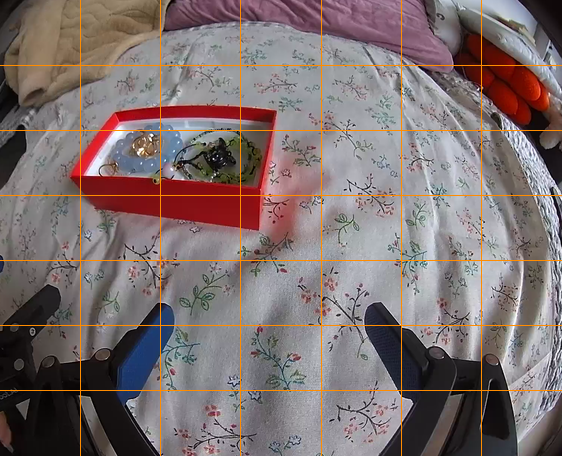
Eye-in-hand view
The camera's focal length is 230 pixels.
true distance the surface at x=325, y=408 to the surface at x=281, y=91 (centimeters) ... 35.4
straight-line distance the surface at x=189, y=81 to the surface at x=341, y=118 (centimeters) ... 22.9
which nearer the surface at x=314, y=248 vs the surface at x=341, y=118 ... surface at x=314, y=248
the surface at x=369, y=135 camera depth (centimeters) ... 25.0
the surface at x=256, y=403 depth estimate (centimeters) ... 12.5
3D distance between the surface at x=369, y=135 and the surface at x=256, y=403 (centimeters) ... 29.5
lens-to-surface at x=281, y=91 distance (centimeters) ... 27.7
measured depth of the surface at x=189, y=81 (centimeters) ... 27.4
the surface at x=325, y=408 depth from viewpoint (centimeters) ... 12.4
